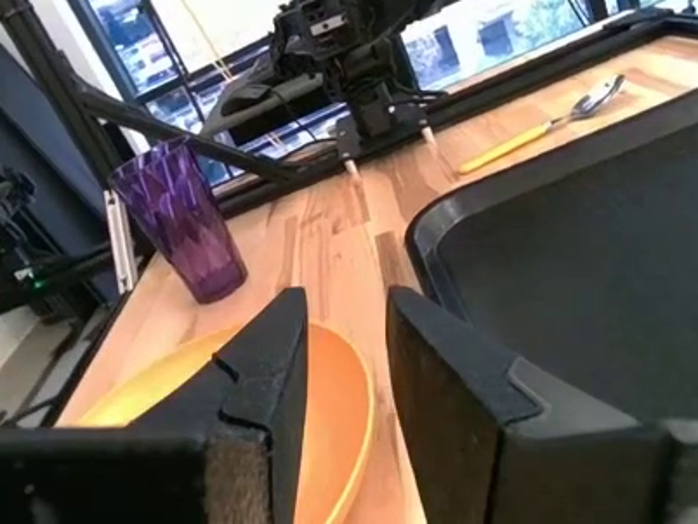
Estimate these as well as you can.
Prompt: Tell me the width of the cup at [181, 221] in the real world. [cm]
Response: 7.3 centimetres

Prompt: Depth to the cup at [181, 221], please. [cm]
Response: 54.6 centimetres

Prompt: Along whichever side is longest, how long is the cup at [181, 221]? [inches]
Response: 6.5 inches

